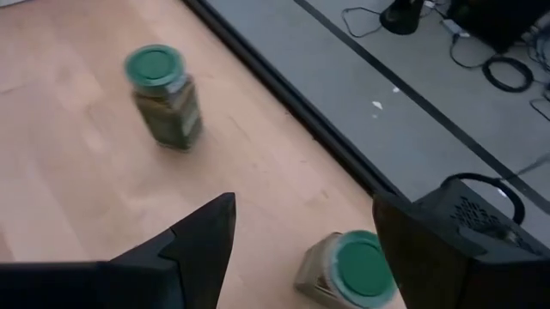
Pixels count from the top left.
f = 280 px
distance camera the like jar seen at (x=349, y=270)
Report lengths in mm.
Somewhere near 165mm.
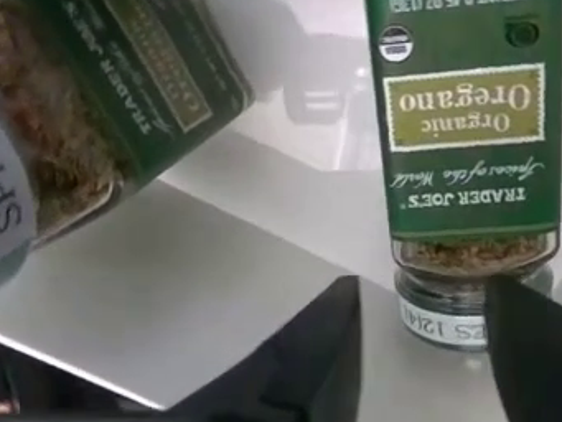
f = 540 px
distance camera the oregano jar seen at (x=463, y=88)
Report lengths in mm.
Somewhere near 110mm.
